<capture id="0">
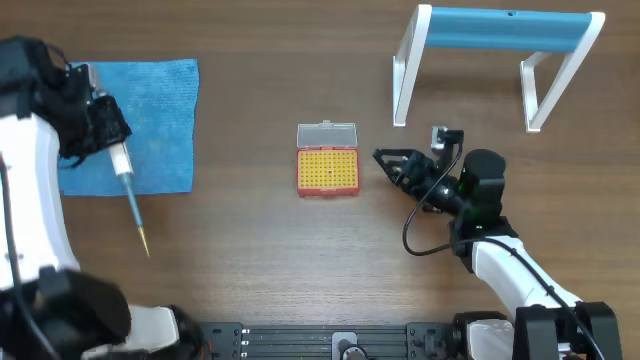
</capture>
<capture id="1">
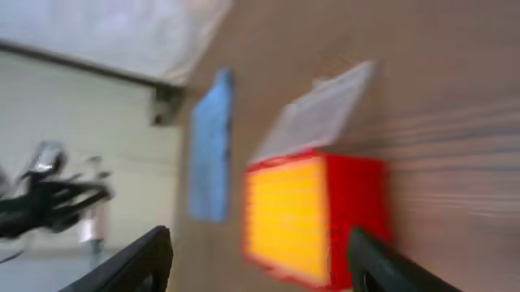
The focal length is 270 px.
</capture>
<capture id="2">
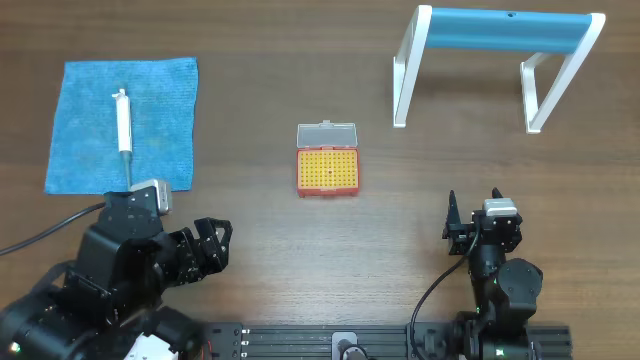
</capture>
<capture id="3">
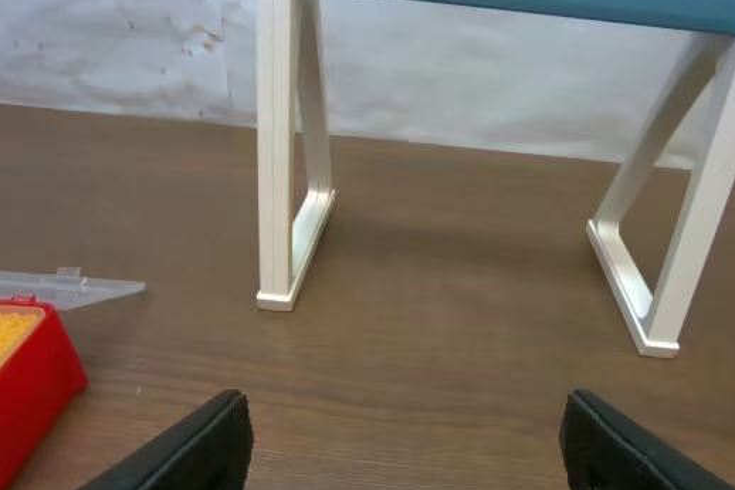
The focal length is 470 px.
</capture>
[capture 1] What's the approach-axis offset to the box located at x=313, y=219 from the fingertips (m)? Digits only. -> 0.059
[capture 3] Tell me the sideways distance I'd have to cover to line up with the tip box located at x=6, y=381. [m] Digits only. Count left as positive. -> +0.192
